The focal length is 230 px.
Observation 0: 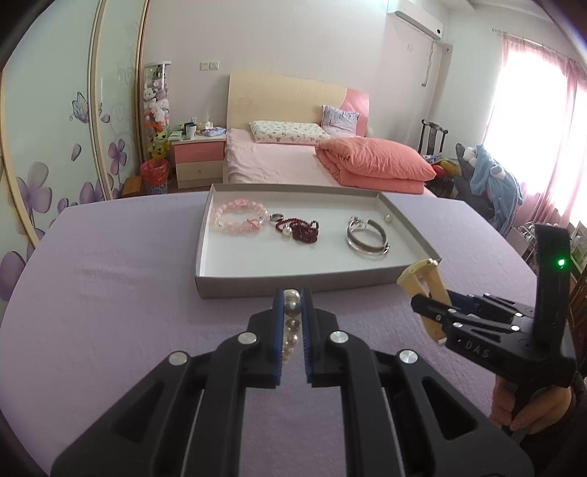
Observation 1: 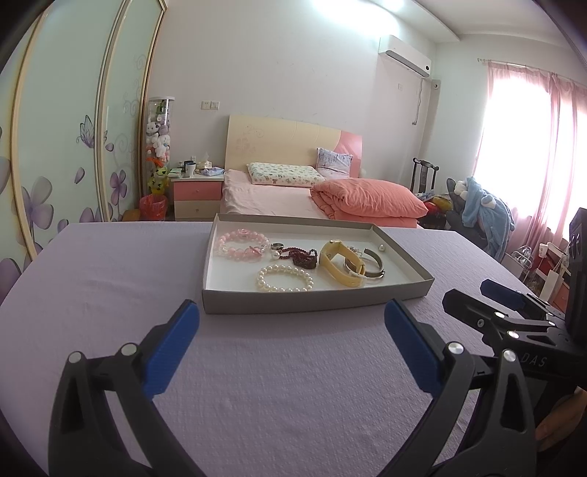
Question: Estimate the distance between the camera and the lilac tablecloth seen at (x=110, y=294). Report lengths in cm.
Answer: 21

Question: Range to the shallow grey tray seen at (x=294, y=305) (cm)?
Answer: 24

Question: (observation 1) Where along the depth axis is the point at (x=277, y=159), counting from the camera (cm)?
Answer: 216

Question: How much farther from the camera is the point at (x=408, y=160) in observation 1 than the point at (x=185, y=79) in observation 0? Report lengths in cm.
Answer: 128

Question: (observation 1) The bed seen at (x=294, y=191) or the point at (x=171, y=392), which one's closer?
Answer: point at (x=171, y=392)

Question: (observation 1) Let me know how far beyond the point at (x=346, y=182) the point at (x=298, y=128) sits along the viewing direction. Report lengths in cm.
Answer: 67

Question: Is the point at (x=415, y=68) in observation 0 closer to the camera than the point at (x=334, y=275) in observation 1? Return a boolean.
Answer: false

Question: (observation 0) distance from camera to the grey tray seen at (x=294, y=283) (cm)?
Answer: 23

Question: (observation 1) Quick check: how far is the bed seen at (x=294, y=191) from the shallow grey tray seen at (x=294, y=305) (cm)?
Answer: 159

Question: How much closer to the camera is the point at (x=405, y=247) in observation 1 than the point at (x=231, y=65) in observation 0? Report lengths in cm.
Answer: 108

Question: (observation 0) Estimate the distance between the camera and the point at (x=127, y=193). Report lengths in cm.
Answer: 130

